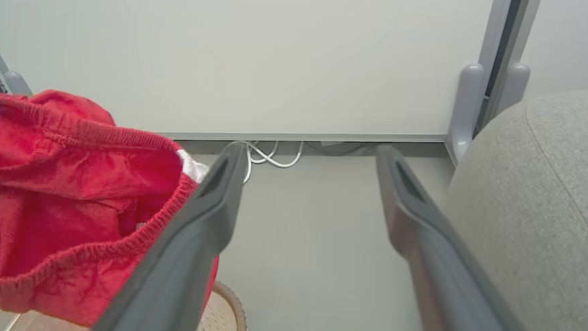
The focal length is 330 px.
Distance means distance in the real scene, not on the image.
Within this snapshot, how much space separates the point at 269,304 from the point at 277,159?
13.62 inches

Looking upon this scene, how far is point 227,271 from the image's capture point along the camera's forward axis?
23.24 inches

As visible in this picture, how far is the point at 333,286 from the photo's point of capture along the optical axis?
0.549m

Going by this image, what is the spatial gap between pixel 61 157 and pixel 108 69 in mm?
580

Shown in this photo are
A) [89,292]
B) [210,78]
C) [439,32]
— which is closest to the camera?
[89,292]

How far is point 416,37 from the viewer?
1.792ft

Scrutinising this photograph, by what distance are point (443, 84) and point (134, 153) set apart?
0.561m

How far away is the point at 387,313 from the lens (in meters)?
0.507

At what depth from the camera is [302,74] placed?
0.626 m

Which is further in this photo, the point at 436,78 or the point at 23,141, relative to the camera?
the point at 436,78

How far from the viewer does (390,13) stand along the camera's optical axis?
526mm

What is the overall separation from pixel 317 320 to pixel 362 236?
16.8cm

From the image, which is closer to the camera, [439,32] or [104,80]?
[439,32]

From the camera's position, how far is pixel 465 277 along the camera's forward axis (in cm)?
6.3

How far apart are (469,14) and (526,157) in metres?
0.354

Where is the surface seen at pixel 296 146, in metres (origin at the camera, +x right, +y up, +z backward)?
(0.004, 0.047, -0.819)

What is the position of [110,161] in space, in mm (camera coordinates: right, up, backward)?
(-114, 3, -210)

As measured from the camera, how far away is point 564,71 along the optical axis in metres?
0.544

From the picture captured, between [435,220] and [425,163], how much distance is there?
712mm

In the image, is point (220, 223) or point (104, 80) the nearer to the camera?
point (220, 223)

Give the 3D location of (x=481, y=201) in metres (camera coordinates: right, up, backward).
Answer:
(0.177, -0.034, -0.303)

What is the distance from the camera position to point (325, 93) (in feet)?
2.127

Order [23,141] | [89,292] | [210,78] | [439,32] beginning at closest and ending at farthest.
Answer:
[23,141], [89,292], [439,32], [210,78]
